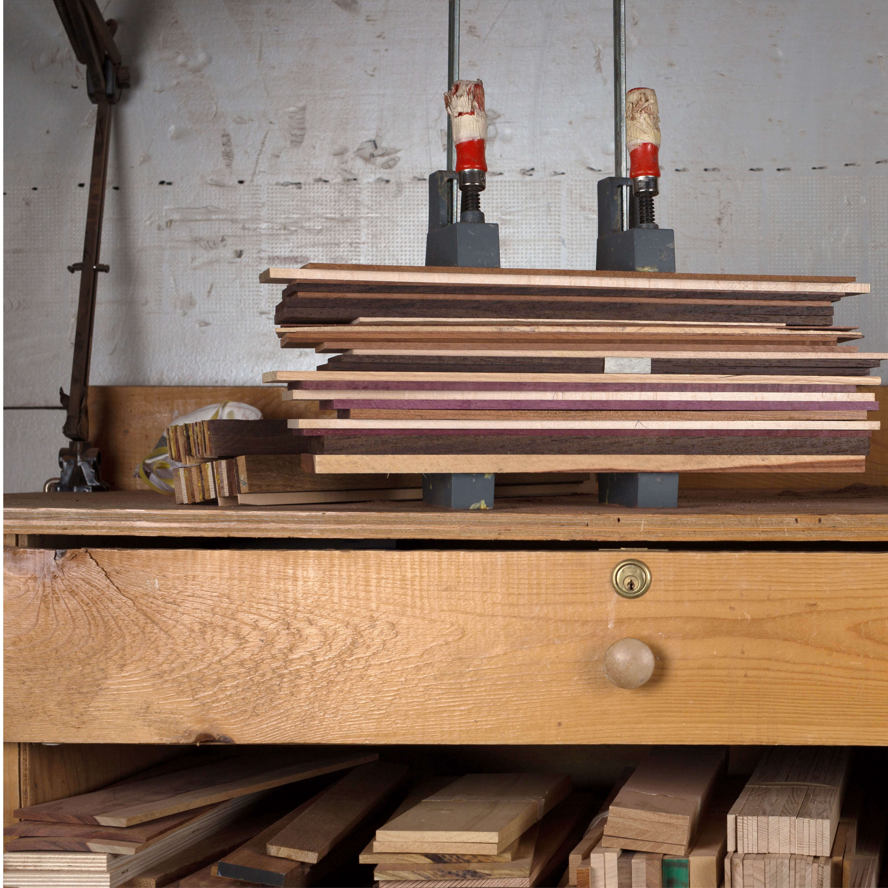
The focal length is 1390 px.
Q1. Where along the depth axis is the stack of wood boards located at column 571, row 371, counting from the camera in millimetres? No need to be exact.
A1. approximately 1079 millimeters

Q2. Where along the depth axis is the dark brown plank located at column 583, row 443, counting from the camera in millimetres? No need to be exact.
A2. approximately 1075 millimeters

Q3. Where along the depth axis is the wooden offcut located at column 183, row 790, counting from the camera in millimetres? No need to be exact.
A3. approximately 1173 millimeters

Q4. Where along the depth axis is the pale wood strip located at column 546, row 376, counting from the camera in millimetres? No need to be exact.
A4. approximately 1070 millimeters

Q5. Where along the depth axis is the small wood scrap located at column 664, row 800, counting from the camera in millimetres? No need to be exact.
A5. approximately 1088 millimeters

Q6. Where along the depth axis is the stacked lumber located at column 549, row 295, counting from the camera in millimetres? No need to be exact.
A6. approximately 1080 millimeters

